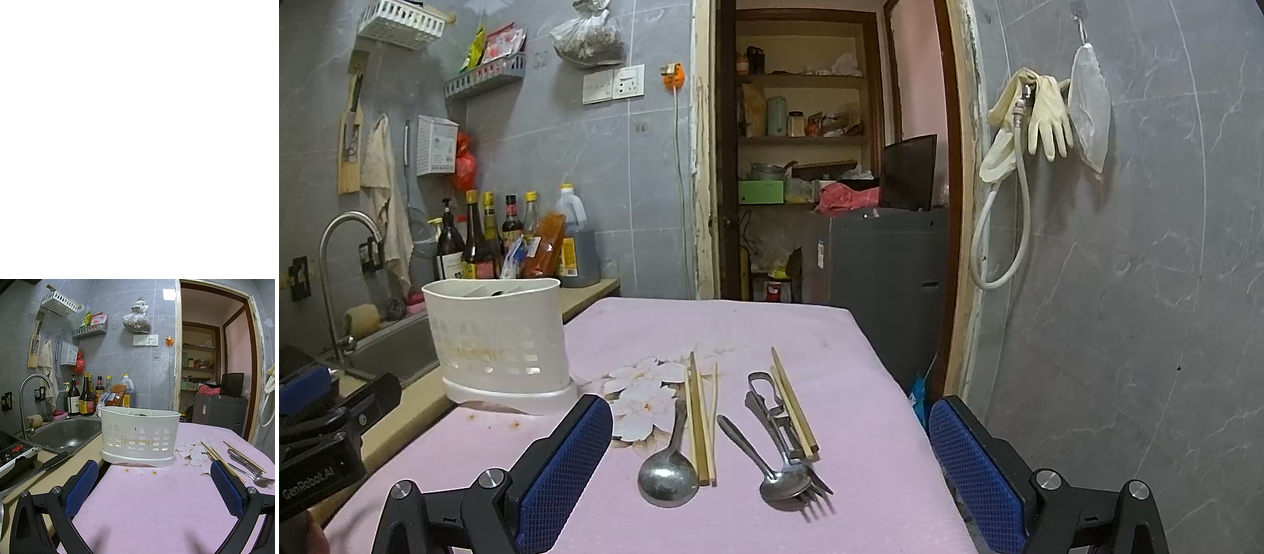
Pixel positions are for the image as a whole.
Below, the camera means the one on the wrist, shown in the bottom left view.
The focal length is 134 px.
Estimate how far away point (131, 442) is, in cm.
29.2
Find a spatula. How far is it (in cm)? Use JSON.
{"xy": [44, 466], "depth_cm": 21.4}
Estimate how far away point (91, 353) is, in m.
0.83
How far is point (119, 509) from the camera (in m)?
0.18
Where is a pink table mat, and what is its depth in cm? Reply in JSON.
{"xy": [163, 505], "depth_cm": 19.7}
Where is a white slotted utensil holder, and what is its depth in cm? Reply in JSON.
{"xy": [139, 438], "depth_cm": 29.0}
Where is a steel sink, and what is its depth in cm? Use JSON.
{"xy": [65, 433], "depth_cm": 65.0}
